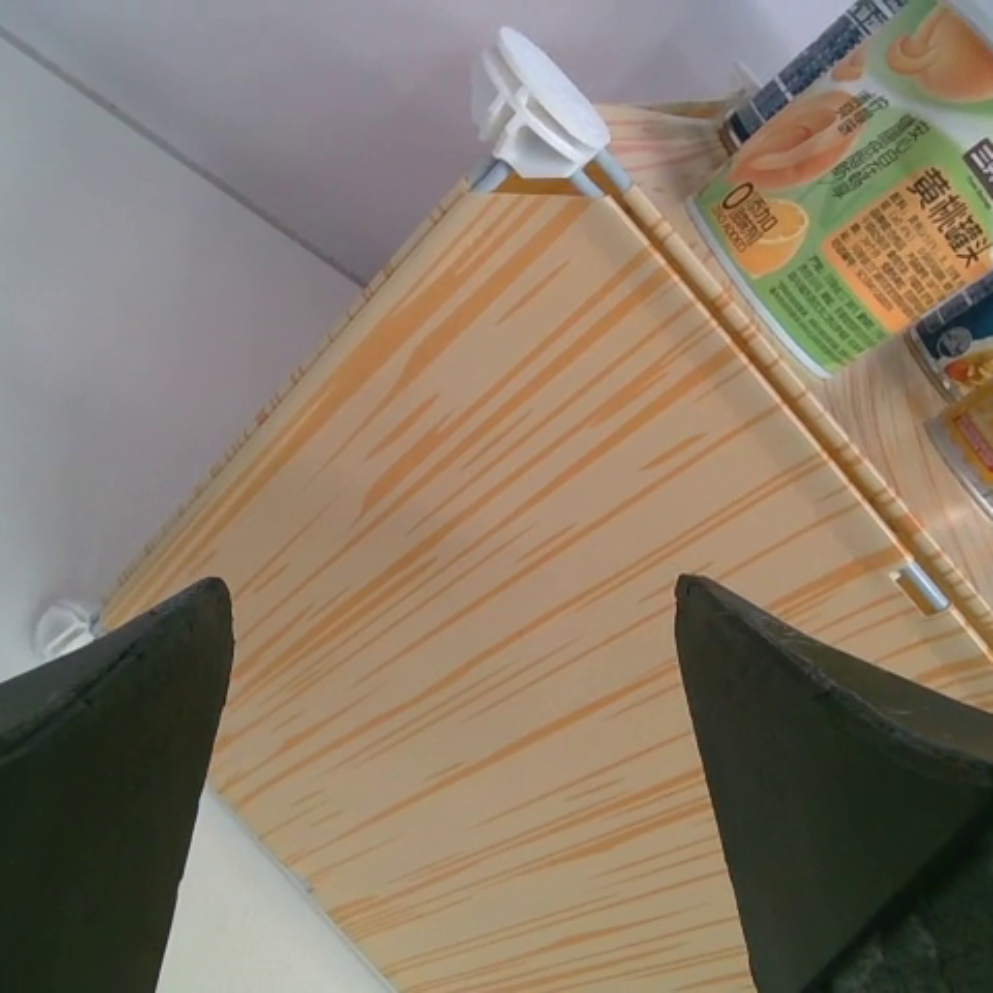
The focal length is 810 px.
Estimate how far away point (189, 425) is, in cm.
48.1
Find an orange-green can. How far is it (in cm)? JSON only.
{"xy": [946, 143], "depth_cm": 19.9}
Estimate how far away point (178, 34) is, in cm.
56.6
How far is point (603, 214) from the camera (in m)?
0.192
